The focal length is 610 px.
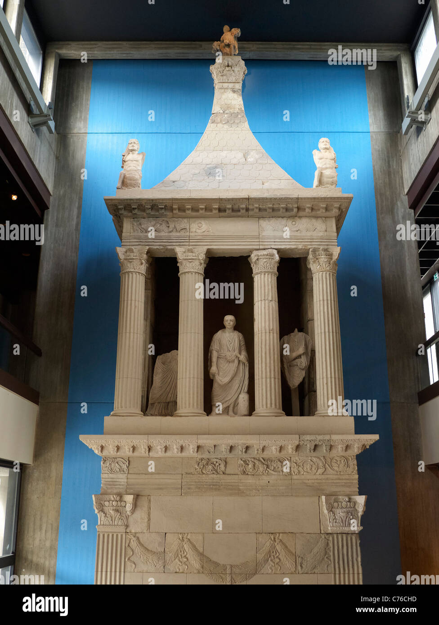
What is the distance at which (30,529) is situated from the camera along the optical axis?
17625 millimetres

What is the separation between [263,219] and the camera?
1609 cm

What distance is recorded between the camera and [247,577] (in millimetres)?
13281

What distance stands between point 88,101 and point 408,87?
1104 cm

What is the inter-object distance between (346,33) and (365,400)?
12648 mm

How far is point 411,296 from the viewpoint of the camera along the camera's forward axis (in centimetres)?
1962

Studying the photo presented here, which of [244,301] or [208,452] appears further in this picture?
[244,301]

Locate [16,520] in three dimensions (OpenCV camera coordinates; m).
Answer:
(-5.83, 5.98, 17.66)

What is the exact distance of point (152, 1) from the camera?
2011 cm

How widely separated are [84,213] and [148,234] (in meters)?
5.34

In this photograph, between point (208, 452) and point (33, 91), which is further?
point (33, 91)

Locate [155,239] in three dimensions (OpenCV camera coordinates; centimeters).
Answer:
(-165, -190, 1596)

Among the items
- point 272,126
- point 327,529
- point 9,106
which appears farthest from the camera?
point 272,126

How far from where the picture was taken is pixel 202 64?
71.6ft

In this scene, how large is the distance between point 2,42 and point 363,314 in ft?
42.7

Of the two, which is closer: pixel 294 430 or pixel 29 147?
pixel 294 430

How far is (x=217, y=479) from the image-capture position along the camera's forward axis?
13953 mm

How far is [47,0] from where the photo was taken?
20109mm

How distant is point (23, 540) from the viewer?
1755cm

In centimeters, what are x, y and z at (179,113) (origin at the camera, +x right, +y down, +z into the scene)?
(-140, -692, 2131)

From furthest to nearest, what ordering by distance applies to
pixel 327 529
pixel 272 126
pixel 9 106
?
pixel 272 126
pixel 9 106
pixel 327 529

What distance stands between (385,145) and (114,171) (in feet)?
30.5

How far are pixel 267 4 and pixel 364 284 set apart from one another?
9.78 m
